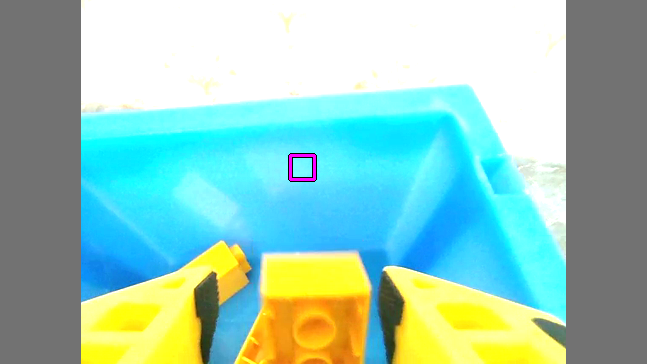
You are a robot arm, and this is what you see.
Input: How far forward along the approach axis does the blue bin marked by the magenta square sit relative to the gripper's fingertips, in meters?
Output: approx. 0.039 meters
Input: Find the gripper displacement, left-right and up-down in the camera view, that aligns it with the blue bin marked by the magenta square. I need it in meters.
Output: 0.001 meters right, then 0.016 meters up
